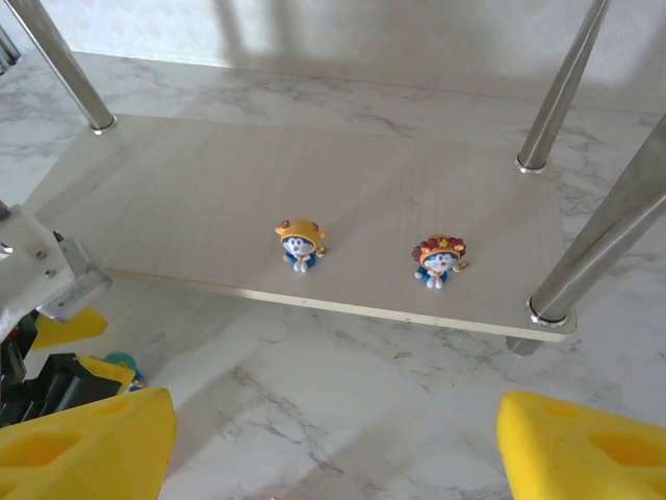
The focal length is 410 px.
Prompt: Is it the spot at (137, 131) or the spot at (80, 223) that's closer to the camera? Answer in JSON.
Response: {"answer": "spot at (80, 223)"}

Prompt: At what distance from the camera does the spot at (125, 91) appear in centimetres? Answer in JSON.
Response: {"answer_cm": 60.6}

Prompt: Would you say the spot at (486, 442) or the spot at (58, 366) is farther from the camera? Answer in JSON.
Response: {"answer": "spot at (486, 442)"}

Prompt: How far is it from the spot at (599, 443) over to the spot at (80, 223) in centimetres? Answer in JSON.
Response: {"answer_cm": 42.2}

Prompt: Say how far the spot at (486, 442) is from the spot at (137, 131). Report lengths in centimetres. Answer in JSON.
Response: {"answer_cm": 45.7}

